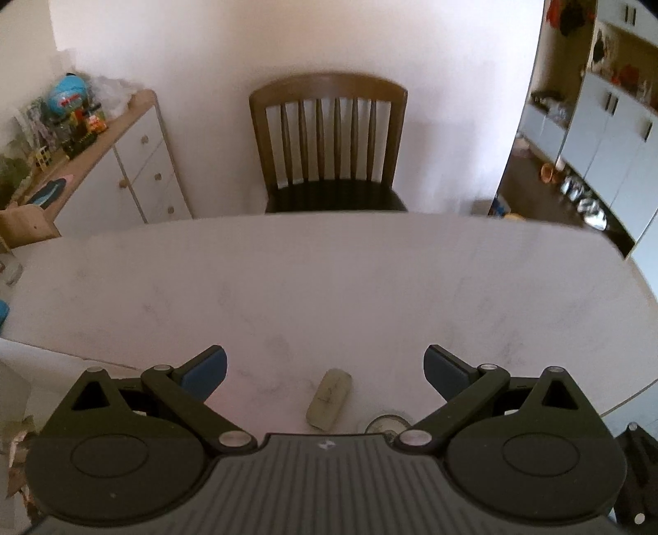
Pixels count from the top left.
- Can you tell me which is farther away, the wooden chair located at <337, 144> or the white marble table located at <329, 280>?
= wooden chair
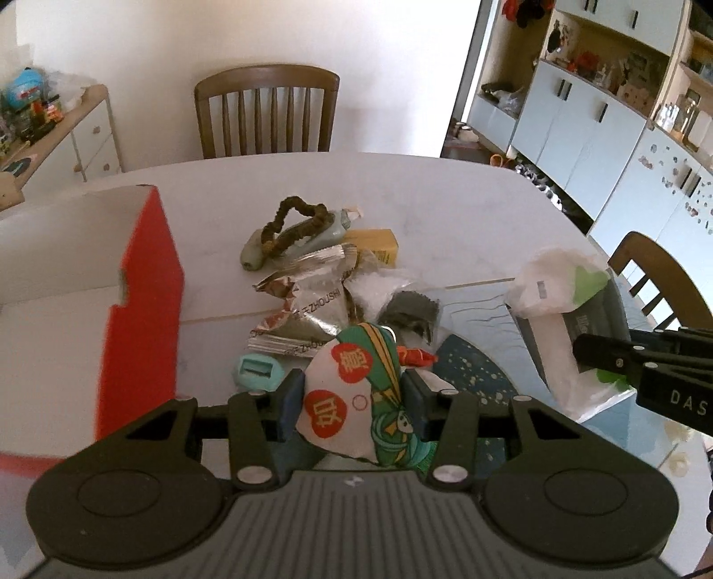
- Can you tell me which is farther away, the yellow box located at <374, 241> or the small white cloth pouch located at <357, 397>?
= yellow box
